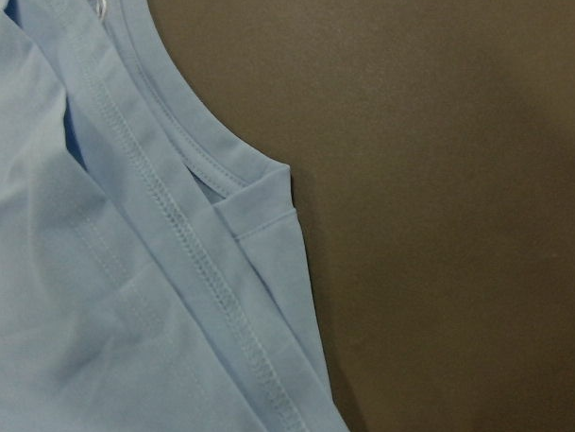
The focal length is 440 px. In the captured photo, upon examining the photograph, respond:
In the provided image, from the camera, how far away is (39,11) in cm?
23.9

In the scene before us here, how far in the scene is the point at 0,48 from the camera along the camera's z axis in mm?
235

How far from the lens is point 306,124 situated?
186 millimetres

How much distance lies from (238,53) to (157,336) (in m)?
0.131

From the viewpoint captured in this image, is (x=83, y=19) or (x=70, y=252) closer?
(x=70, y=252)

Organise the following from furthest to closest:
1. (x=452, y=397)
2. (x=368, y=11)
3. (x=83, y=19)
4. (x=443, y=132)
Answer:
1. (x=83, y=19)
2. (x=368, y=11)
3. (x=443, y=132)
4. (x=452, y=397)

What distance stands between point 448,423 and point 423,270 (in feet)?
0.170

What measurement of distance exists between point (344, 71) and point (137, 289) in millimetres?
128

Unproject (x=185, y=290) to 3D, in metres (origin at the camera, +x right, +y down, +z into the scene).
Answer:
(-0.042, 0.031, 0.179)

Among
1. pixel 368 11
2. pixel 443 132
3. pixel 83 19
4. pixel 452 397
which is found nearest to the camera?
pixel 452 397

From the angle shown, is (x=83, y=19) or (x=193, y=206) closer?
(x=193, y=206)

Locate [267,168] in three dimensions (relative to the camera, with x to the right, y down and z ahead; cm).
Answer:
(-0.8, -2.0, 18.4)

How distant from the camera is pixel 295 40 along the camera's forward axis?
19.7 cm

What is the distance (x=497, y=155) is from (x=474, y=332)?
0.215ft

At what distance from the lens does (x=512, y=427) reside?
0.466 ft

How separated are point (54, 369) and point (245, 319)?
0.291 feet

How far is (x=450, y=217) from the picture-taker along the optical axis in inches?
6.40

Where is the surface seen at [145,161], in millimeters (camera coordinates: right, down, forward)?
(-64, -25, 197)

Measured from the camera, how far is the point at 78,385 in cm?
18.2

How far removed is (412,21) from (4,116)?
208 mm

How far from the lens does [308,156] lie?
7.18 inches

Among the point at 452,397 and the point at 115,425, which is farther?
the point at 115,425

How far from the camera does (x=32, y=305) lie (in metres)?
0.197
